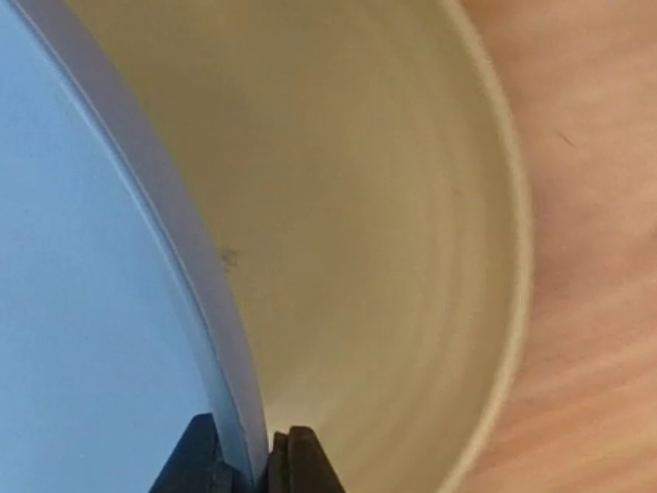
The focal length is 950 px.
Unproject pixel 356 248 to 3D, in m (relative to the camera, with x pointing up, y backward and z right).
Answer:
(-0.001, -0.231, 0.006)

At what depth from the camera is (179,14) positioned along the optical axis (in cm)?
22.7

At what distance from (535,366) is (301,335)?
0.058 metres

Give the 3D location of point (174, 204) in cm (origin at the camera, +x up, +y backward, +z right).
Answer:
(0.5, -11.8, -1.9)

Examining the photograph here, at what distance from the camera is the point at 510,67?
225 mm

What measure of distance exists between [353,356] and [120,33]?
0.097 meters

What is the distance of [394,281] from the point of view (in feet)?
0.753

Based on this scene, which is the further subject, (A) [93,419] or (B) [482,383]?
(B) [482,383]

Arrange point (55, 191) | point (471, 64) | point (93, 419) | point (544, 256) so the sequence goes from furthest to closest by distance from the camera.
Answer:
point (544, 256) > point (471, 64) > point (93, 419) > point (55, 191)

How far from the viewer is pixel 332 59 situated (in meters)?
0.221

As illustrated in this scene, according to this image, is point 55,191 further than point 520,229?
No

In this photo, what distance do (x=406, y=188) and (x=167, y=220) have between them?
113 mm

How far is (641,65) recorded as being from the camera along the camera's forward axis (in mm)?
221

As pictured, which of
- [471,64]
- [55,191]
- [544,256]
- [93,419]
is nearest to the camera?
[55,191]

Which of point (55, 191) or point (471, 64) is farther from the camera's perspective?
point (471, 64)

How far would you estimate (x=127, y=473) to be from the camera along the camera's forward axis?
0.159 meters

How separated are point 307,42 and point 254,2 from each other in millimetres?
15

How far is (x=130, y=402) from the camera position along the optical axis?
0.150m

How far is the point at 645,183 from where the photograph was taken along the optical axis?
0.742 feet

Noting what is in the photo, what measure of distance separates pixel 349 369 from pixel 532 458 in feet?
0.170

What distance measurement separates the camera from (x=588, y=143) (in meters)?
0.226

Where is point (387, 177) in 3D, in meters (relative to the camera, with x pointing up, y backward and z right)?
(0.015, -0.224, 0.013)

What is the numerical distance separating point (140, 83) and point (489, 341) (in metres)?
0.104
